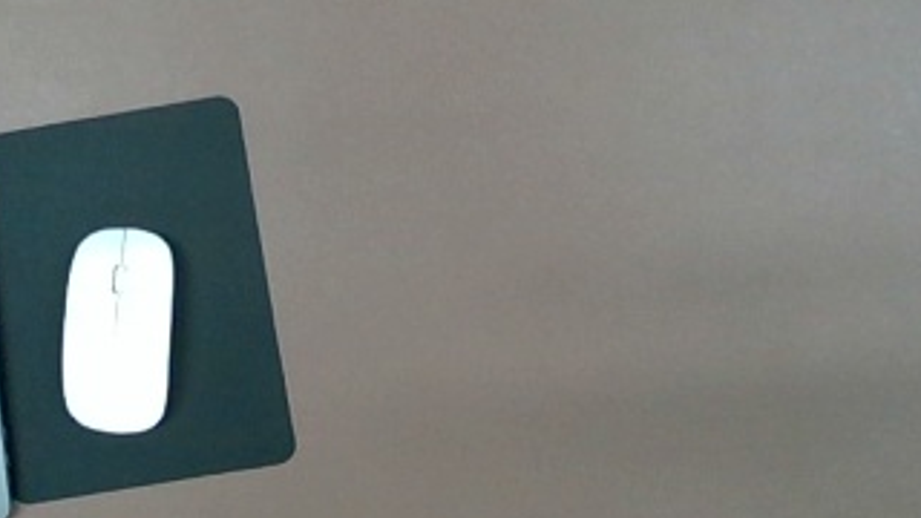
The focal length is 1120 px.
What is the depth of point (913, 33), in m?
0.622
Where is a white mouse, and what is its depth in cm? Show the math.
Pixel: (122, 280)
Endpoints: (112, 433), (123, 229)
Apparent size = √((123 - 112)² + (433 - 229)²) = 204 px
True size ≈ 11.3 cm
Distance from the camera = focal length × true size / apparent size = 1120 × 11.3 / 204 = 62.0 cm
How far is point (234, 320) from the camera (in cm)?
62.7
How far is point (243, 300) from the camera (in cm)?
62.7
